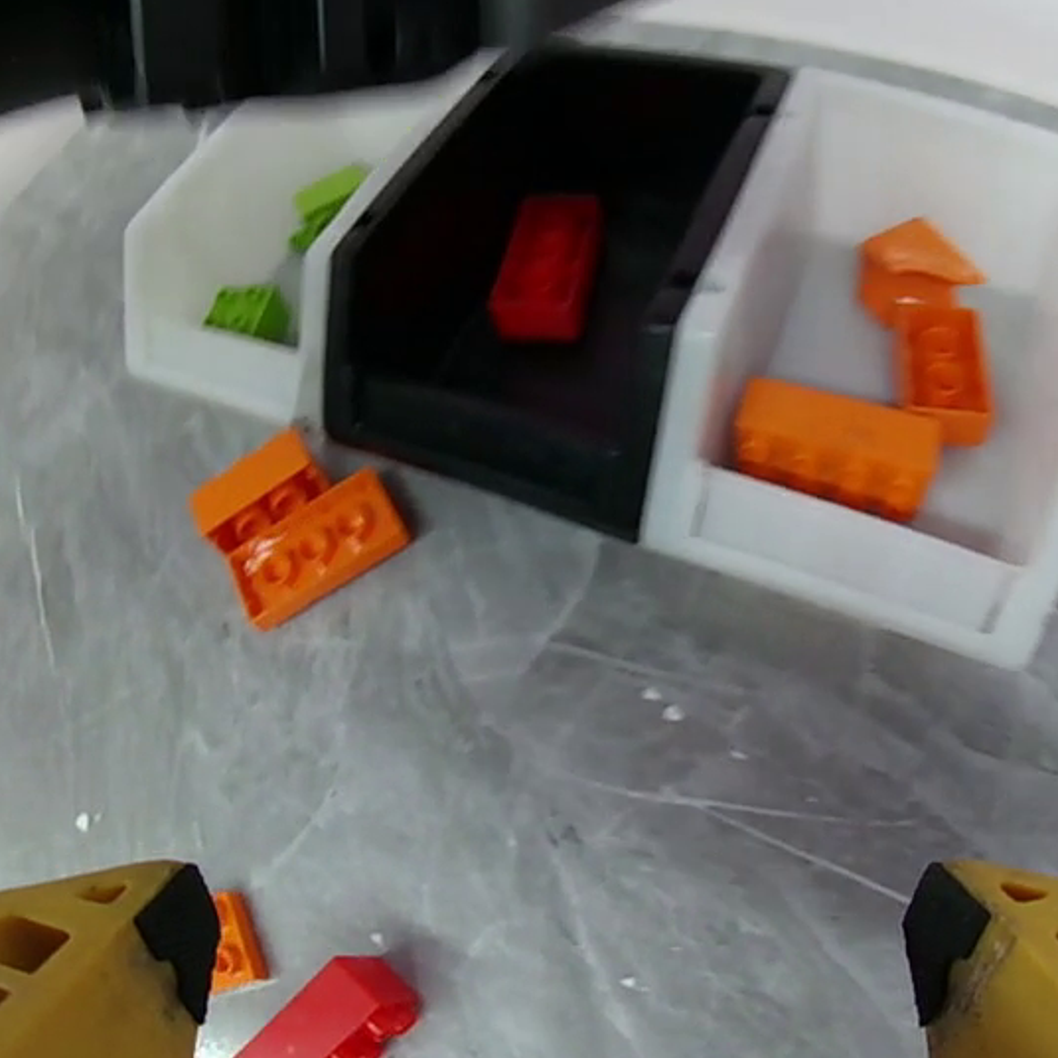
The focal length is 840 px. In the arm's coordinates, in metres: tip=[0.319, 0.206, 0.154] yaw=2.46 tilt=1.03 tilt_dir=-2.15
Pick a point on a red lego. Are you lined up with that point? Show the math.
Red lego: at (551, 257)
Spot straight below the gripper: (656, 941)
Error right in the picture ≈ -0.023 m
Error up in the picture ≈ 0.243 m
Picture right, in the arm's axes = (cos(yaw), sin(yaw)) = (cos(2.46), sin(2.46)) = (-0.777, 0.630)
Picture up, in the arm's axes = (-sin(yaw), cos(yaw)) = (-0.630, -0.777)
Move = error right * picture right + error up * picture up = -0.023 * (-0.777, 0.630) + 0.243 * (-0.630, -0.777) = (-0.135, -0.203) m
Goal = tip + move = (0.319, 0.206) + (-0.135, -0.203) = (0.184, 0.003) m
Distance to move = sqrt((-0.135)^2 + (-0.203)^2) = 0.244 m
Lined up (within 0.02 m)? 0.244 >= 0.02, so no
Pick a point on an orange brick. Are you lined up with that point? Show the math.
Orange brick: at (853, 453)
Spot straight below the gripper: (656, 941)
Error right in the picture ≈ 0.069 m
Error up in the picture ≈ 0.132 m
Picture right, in the arm's axes = (cos(yaw), sin(yaw)) = (cos(2.46), sin(2.46)) = (-0.777, 0.630)
Picture up, in the arm's axes = (-sin(yaw), cos(yaw)) = (-0.630, -0.777)
Move = error right * picture right + error up * picture up = 0.069 * (-0.777, 0.630) + 0.132 * (-0.630, -0.777) = (-0.137, -0.059) m
Goal = tip + move = (0.319, 0.206) + (-0.137, -0.059) = (0.182, 0.147) m
Distance to move = sqrt((-0.137)^2 + (-0.059)^2) = 0.149 m
Lined up (within 0.02 m)? 0.149 >= 0.02, so no
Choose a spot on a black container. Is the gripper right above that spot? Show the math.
Black container: at (535, 423)
Spot straight below the gripper: (656, 941)
Error right in the picture ≈ -0.025 m
Error up in the picture ≈ 0.147 m
Picture right, in the arm's axes = (cos(yaw), sin(yaw)) = (cos(2.46), sin(2.46)) = (-0.777, 0.630)
Picture up, in the arm's axes = (-sin(yaw), cos(yaw)) = (-0.630, -0.777)
Move = error right * picture right + error up * picture up = -0.025 * (-0.777, 0.630) + 0.147 * (-0.630, -0.777) = (-0.073, -0.130) m
Goal = tip + move = (0.319, 0.206) + (-0.073, -0.130) = (0.246, 0.076) m
Distance to move = sqrt((-0.073)^2 + (-0.130)^2) = 0.149 m
Lined up (within 0.02 m)? 0.149 >= 0.02, so no
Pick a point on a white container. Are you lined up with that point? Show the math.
White container: at (859, 156)
Spot straight below the gripper: (656, 941)
Error right in the picture ≈ 0.100 m
Error up in the picture ≈ 0.253 m
Picture right, in the arm's axes = (cos(yaw), sin(yaw)) = (cos(2.46), sin(2.46)) = (-0.777, 0.630)
Picture up, in the arm's axes = (-sin(yaw), cos(yaw)) = (-0.630, -0.777)
Move = error right * picture right + error up * picture up = 0.100 * (-0.777, 0.630) + 0.253 * (-0.630, -0.777) = (-0.237, -0.134) m
Goal = tip + move = (0.319, 0.206) + (-0.237, -0.134) = (0.082, 0.072) m
Distance to move = sqrt((-0.237)^2 + (-0.134)^2) = 0.272 m
Lined up (within 0.02 m)? 0.272 >= 0.02, so no
